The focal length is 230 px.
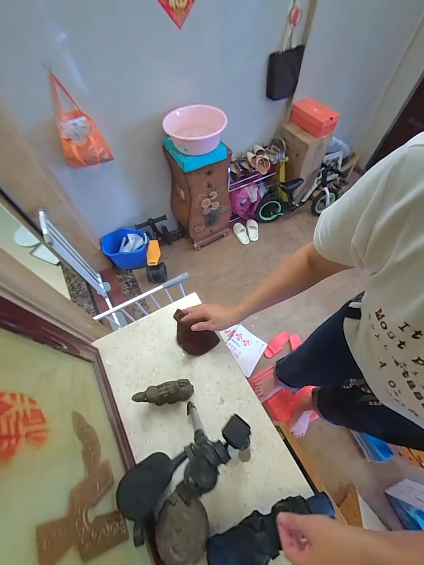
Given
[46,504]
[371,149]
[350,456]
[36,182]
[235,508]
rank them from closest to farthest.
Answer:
[46,504], [235,508], [36,182], [350,456], [371,149]

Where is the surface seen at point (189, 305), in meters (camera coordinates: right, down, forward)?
(-0.074, 0.077, 0.749)

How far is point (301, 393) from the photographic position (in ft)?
3.653

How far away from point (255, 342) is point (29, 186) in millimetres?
1556

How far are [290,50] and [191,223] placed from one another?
1.177 meters

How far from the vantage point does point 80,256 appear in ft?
5.350

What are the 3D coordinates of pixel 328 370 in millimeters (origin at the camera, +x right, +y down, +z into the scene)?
(354, 268, 692)

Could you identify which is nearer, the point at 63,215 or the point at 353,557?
the point at 353,557

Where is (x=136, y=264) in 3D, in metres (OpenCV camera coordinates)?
(-0.656, -0.157, 1.975)

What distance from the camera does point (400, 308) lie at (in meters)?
0.253

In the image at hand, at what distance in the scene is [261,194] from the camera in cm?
207.2

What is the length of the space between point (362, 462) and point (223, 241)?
1.803 m

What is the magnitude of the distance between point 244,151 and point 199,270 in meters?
1.008

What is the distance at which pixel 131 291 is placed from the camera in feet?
6.330

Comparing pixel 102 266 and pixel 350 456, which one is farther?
pixel 102 266

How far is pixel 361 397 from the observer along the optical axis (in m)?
0.520

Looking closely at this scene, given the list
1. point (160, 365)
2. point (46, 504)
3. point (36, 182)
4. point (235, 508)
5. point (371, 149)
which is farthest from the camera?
point (371, 149)

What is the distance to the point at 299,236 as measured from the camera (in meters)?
2.094

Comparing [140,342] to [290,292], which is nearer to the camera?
[290,292]

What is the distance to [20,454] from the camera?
10.85 inches

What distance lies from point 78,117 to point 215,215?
1.050 meters

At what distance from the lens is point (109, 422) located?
52.8cm

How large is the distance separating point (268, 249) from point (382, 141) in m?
1.431
